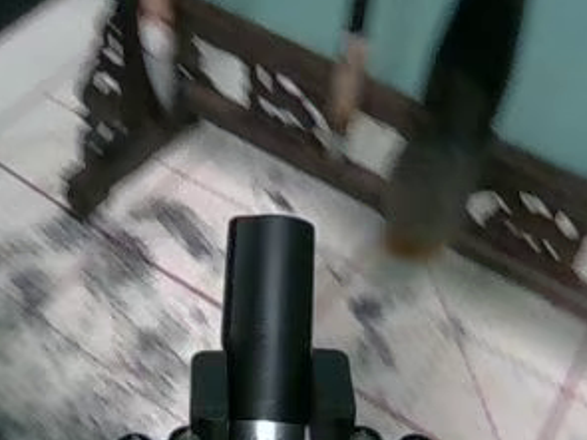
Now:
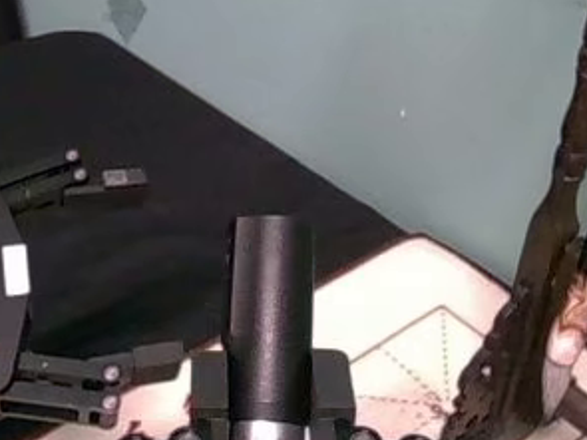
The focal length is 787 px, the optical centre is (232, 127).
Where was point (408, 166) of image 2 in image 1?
out of view
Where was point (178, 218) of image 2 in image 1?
out of view
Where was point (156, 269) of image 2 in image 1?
out of view
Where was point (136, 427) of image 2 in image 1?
out of view
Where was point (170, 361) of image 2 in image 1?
out of view
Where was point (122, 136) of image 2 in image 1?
out of view
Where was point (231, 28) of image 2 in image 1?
out of view
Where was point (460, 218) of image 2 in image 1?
out of view
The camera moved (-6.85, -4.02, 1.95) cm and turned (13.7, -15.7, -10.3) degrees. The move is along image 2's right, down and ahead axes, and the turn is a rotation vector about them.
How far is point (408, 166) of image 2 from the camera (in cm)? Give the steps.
Same point in image 1: out of view, so can't triangulate
Depth ≈ 51.4 cm
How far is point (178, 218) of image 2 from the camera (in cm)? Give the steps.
Same point in image 1: out of view, so can't triangulate
Depth ≈ 53.1 cm
